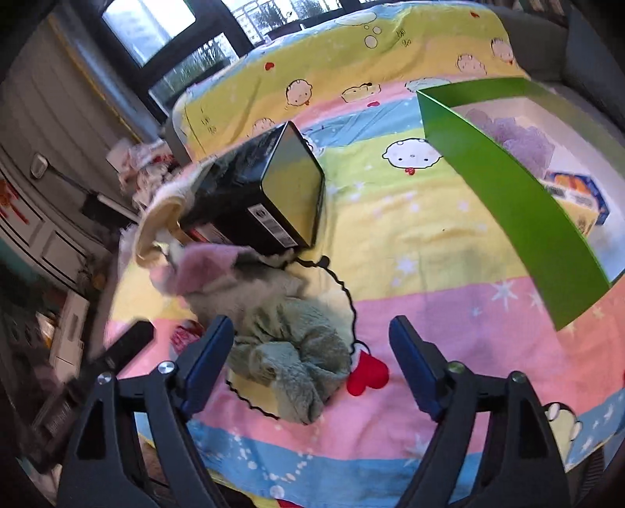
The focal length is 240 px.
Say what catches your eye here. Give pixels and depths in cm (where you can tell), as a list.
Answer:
- small carton (578, 195)
- green fluffy cloth (297, 352): 16.3 cm
- black box (266, 195): 17.8 cm
- green box (508, 195): 13.3 cm

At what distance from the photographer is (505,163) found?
0.393 feet

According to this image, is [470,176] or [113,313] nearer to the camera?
[470,176]

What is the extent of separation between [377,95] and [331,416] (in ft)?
1.669

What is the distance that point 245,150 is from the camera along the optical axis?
0.760 ft

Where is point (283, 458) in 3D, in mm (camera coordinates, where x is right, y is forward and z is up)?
(-23, 131, -152)

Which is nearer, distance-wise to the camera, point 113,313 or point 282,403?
point 282,403

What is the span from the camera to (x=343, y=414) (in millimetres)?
140

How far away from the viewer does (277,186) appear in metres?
0.193

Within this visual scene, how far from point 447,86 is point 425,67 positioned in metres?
0.296

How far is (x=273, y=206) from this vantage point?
7.32 inches

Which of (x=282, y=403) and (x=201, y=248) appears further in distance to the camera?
(x=201, y=248)

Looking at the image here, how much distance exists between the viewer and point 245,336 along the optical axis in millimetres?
194

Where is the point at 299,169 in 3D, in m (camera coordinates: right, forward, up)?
(-0.015, 0.239, 0.090)

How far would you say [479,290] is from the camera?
14.7 centimetres

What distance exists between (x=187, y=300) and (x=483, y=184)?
12.62 inches

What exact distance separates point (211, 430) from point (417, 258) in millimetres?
237

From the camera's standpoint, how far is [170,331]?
267 millimetres
